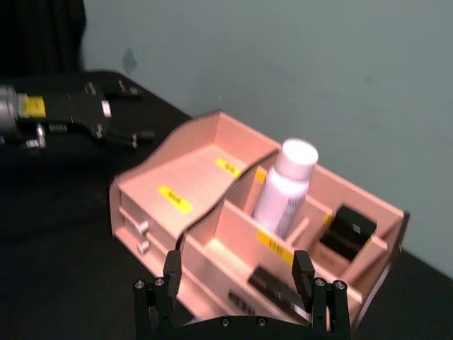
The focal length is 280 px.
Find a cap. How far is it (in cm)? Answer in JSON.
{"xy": [298, 157], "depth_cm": 24.9}
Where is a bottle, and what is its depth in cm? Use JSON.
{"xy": [282, 195], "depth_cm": 26.4}
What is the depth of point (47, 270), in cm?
31.0
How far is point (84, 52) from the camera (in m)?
0.926
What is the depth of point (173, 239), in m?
0.290
